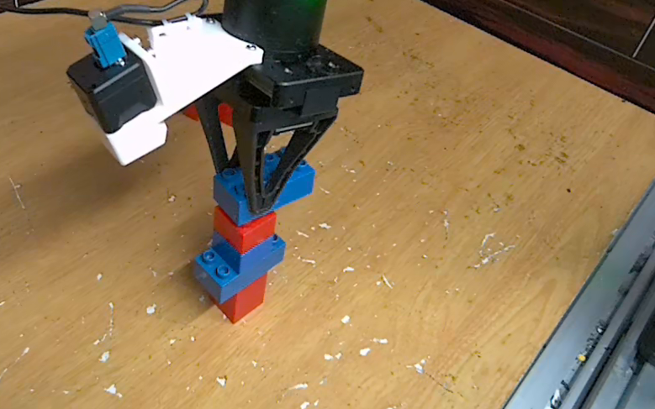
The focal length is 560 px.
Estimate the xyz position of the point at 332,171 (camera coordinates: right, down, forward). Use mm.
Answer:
(2, -31, 578)

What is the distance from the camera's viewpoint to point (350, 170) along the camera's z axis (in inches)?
23.00

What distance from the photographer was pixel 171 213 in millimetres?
493

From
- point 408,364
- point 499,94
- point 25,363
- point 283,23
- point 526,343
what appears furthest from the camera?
point 499,94

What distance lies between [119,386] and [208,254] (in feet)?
0.346

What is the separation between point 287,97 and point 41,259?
271 mm

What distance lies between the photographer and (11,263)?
42.2cm

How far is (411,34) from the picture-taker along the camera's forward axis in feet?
2.636

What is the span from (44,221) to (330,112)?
283 millimetres

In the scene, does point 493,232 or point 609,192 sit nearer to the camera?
point 493,232

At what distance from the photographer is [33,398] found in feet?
1.173

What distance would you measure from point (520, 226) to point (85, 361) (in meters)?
0.413

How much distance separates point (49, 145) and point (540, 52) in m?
0.685

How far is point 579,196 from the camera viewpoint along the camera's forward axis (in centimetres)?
63.1

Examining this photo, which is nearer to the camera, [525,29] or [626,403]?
[626,403]

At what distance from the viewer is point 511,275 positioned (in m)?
0.533

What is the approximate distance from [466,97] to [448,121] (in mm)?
63

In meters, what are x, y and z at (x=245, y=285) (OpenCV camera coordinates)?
(-0.062, 0.056, 0.411)

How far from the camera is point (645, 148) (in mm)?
718

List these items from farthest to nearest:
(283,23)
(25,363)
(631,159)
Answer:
(631,159), (25,363), (283,23)

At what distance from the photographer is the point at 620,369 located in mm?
488

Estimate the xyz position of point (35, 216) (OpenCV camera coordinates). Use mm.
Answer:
(-252, 10, 457)

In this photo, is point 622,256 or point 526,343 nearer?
point 526,343
